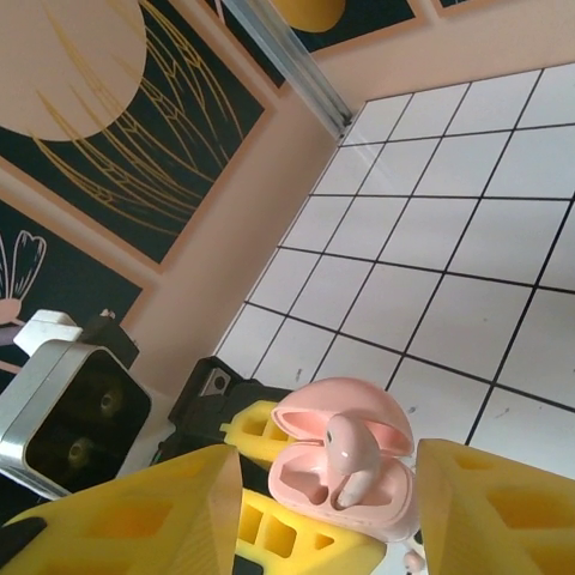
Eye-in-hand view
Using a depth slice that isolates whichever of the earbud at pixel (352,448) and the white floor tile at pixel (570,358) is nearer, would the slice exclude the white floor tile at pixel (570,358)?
Yes
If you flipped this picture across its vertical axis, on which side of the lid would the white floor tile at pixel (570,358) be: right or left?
Left
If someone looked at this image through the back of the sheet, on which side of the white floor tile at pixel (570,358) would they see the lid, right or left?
Right
